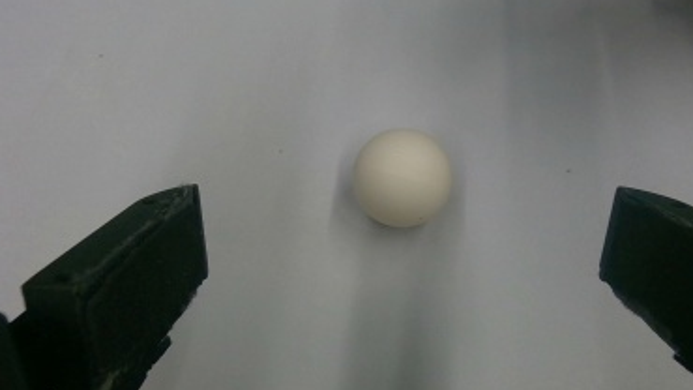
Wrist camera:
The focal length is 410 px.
The ball measures 3.9cm across.
